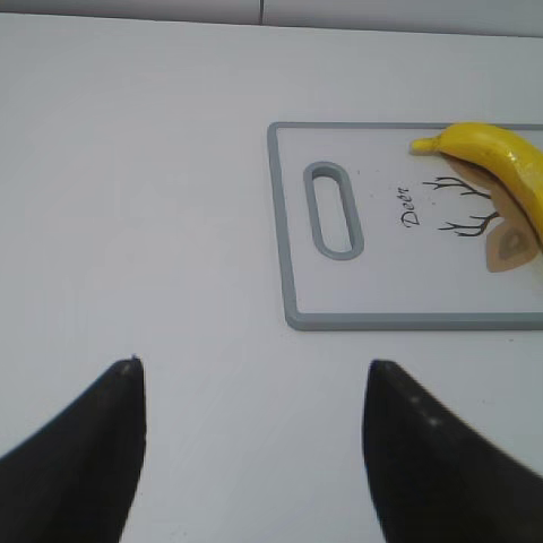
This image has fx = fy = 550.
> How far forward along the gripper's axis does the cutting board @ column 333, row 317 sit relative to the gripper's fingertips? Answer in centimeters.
roughly 25.2cm
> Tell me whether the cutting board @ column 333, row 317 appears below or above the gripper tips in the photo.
above
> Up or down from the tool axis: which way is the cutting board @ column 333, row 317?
down
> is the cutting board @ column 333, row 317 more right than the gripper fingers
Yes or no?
yes
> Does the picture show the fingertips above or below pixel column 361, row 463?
above
